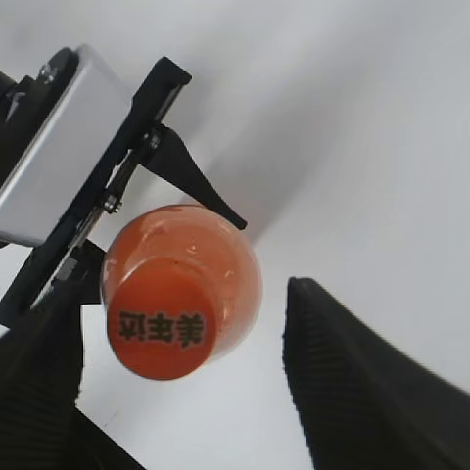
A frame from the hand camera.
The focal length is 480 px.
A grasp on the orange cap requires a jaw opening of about 27 mm.
